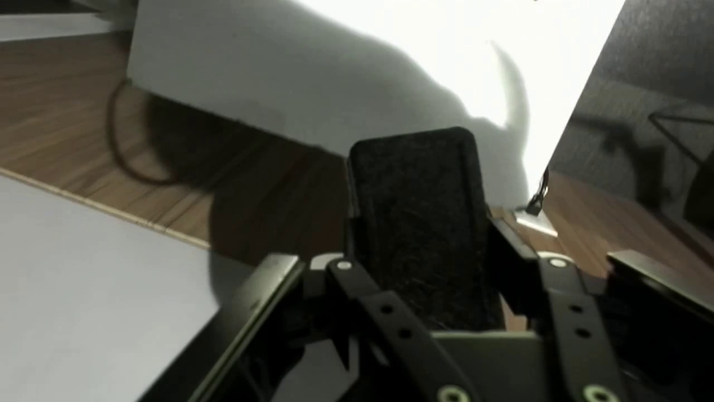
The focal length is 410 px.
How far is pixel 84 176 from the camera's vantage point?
45.5 centimetres

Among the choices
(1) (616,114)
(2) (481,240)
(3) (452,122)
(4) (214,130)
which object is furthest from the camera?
(1) (616,114)

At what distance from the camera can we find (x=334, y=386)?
13.08 inches

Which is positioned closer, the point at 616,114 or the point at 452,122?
the point at 452,122

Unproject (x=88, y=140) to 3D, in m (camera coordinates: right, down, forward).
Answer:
(-0.341, -0.077, 0.518)

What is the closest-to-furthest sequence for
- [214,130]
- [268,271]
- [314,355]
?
[268,271], [314,355], [214,130]

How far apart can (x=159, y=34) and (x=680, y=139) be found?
1374mm

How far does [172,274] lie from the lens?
1.233 ft

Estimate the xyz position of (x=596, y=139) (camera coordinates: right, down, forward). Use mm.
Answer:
(697, -182, 1195)

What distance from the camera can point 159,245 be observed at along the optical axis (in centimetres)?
40.2

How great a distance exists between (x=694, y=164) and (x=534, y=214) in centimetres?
74.3

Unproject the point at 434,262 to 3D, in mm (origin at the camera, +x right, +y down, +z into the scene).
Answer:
(29, 23, 156)

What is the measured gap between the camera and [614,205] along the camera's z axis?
112.0 centimetres

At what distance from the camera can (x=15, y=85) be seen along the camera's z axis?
583 millimetres

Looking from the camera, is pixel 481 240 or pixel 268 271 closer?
pixel 268 271

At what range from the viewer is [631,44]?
1.066m

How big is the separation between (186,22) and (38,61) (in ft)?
1.936

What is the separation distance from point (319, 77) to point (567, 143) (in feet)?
3.733

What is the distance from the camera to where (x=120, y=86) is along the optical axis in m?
0.709

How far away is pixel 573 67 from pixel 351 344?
0.240m

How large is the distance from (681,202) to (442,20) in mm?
1345

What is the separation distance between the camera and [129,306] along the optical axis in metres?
0.330

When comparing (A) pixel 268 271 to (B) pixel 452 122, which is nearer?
(A) pixel 268 271
